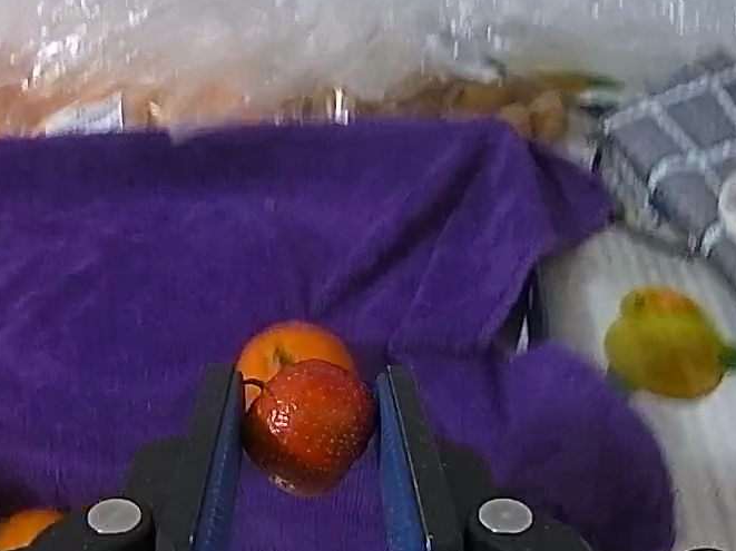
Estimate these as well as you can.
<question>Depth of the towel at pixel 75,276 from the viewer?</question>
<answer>31.8 cm.</answer>
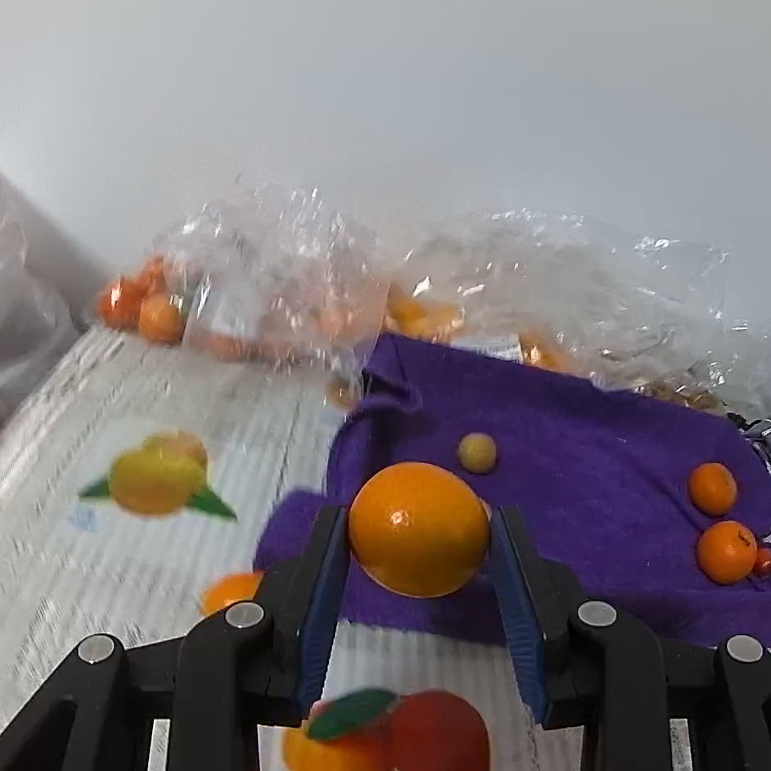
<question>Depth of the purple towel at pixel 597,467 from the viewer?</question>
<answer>34.7 cm.</answer>
